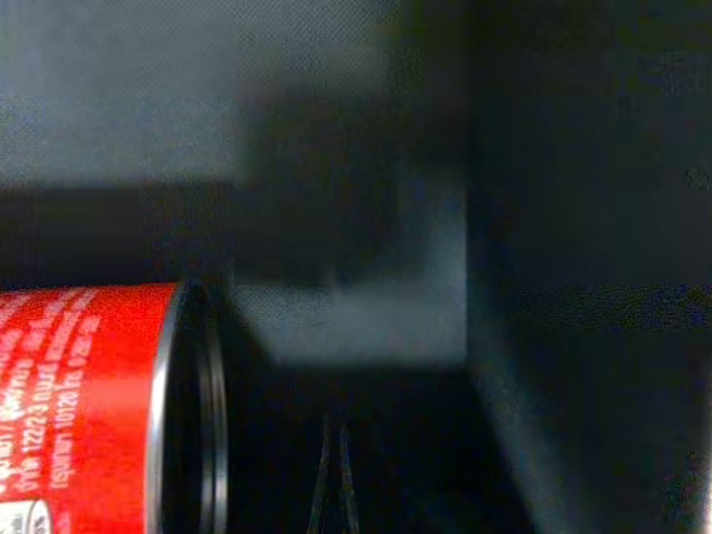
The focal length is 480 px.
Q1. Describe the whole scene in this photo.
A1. A red cylindrical can with white print and a silvery metal rim lies on its side at the left edge. Around it are dark grey and black surfaces that look like the inside of a container. Much of the view is shadowy and blurry.

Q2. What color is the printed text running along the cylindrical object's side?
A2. The printed text is white.

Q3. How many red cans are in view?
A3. There is one red can in view.

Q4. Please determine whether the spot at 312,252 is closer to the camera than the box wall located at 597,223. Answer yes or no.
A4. No.

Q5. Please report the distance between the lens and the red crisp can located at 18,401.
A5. It's about 2.7 inches away.

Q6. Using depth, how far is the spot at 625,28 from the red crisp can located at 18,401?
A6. I get 4.0 inches.

